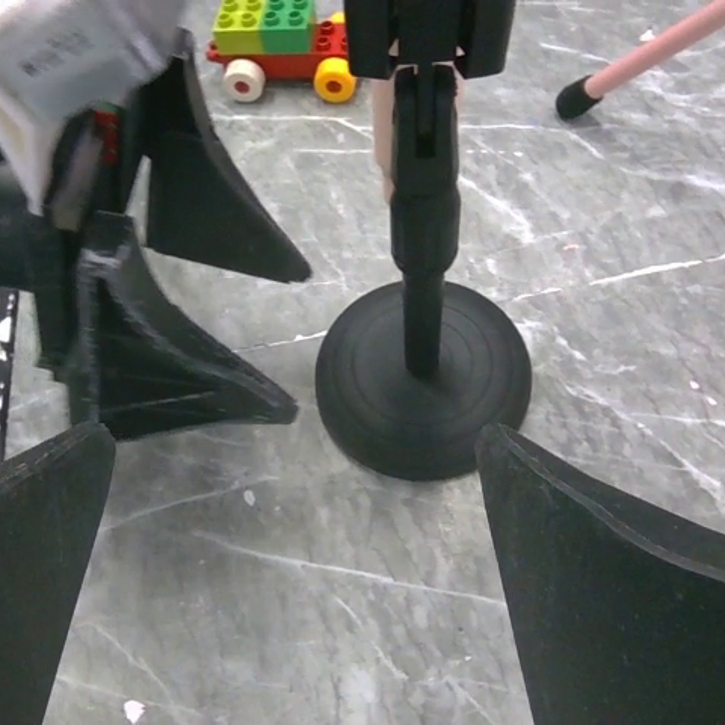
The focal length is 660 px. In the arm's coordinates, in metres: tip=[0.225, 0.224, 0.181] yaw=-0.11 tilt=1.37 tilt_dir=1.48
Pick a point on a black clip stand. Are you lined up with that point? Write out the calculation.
Black clip stand: pixel (425, 358)
Going straight down, the gripper lands at: (355, 581)
Error right in the picture: about 0.039 m
Error up in the picture: about 0.095 m
Picture right, in the arm's axes = (cos(yaw), sin(yaw)) = (cos(-0.11), sin(-0.11)) = (0.994, -0.110)
Picture up, in the arm's axes = (-sin(yaw), cos(yaw)) = (0.110, 0.994)
Move = error right * picture right + error up * picture up = 0.039 * (0.994, -0.110) + 0.095 * (0.110, 0.994) = (0.049, 0.090) m
Goal = tip + move = (0.225, 0.224) + (0.049, 0.090) = (0.274, 0.314) m
Distance to move = sqrt(0.049^2 + 0.090^2) = 0.102 m
Lined up (within 0.02 m)? 0.102 >= 0.02, so no
